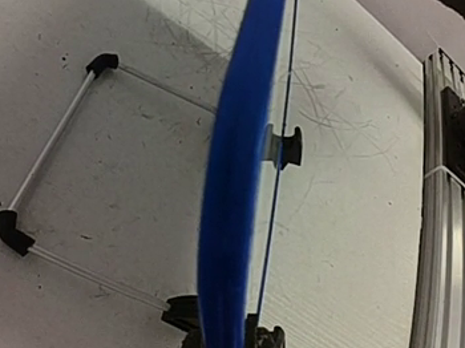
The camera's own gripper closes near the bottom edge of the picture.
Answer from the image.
Please say distance from gripper finger tip until the edge-on blue strip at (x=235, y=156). 6 cm.
